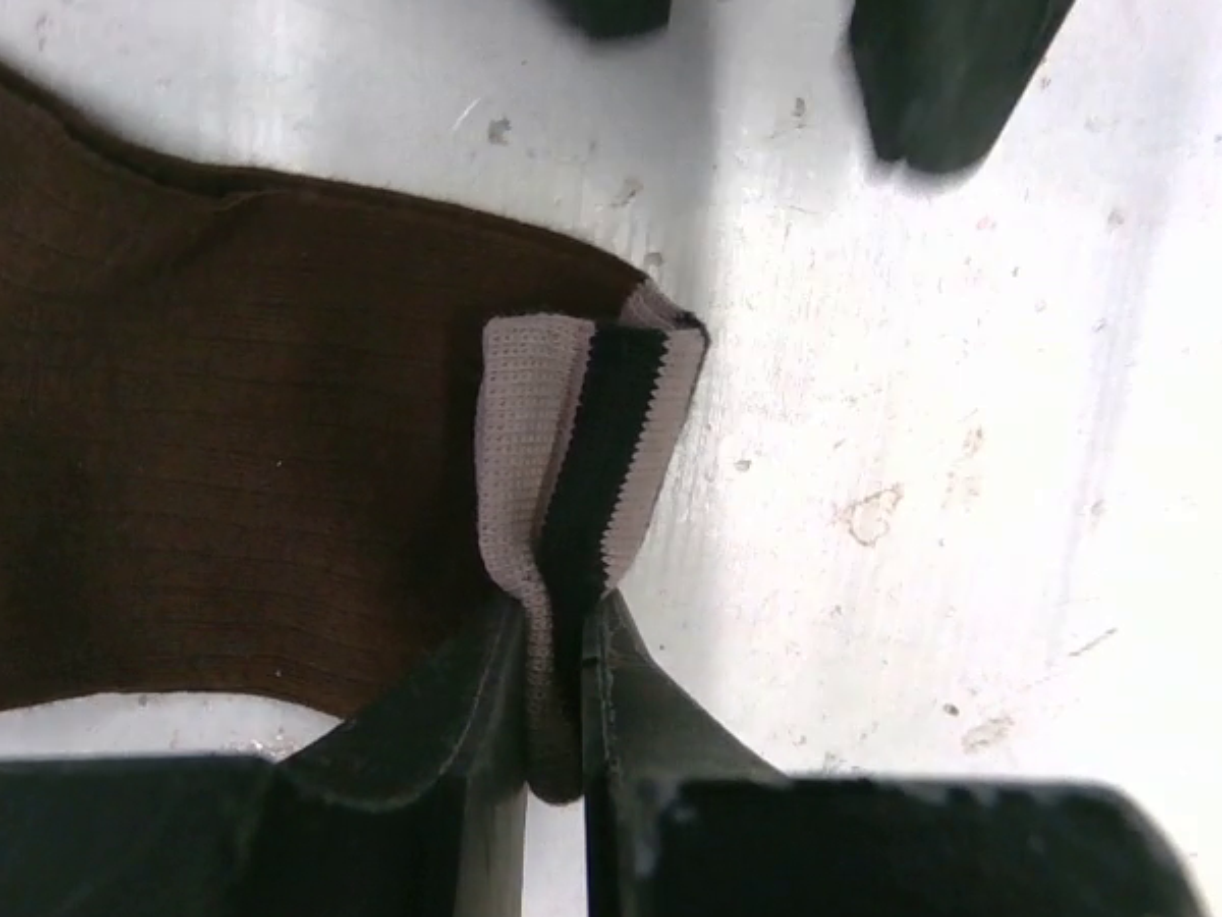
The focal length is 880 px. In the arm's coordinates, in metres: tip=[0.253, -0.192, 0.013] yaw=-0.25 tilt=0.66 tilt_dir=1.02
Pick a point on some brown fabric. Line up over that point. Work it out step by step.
Brown fabric: at (106, 361)
Where the gripper would land: (556, 594)
Offset right in the image ≈ -0.065 m
Offset up in the image ≈ 0.041 m
Image right, in the arm's axes = (cos(yaw), sin(yaw)) = (cos(-0.25), sin(-0.25)) = (0.969, -0.247)
Image up, in the arm's axes = (-sin(yaw), cos(yaw)) = (0.247, 0.969)
Move = offset right * image right + offset up * image up = -0.065 * (0.969, -0.247) + 0.041 * (0.247, 0.969) = (-0.053, 0.056) m
Target = tip + move = (0.253, -0.192) + (-0.053, 0.056) = (0.200, -0.136) m
Distance to move = sqrt((-0.053)^2 + 0.056^2) = 0.077 m
Lined up before the move (within 0.02 m)? 0.077 >= 0.02, so no
